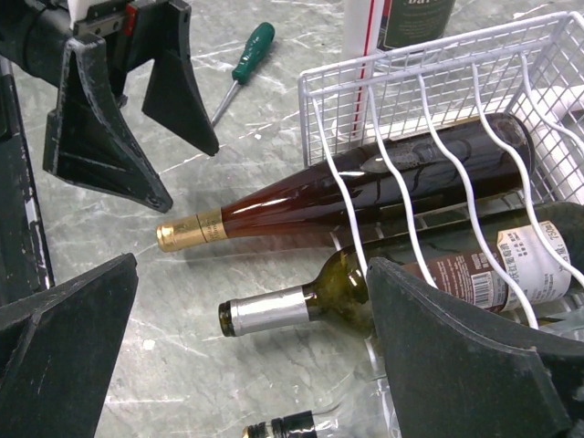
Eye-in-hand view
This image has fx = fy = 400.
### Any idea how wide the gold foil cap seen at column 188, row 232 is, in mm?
Around 26 millimetres, I'd say.

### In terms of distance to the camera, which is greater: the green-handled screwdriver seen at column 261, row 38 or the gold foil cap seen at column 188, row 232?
Probably the green-handled screwdriver.

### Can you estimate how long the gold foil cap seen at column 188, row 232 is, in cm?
About 6.1 centimetres, I think.

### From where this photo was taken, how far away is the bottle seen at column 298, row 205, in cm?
33.9 centimetres, roughly.

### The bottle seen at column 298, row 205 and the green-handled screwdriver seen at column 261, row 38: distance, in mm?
approx 252 millimetres

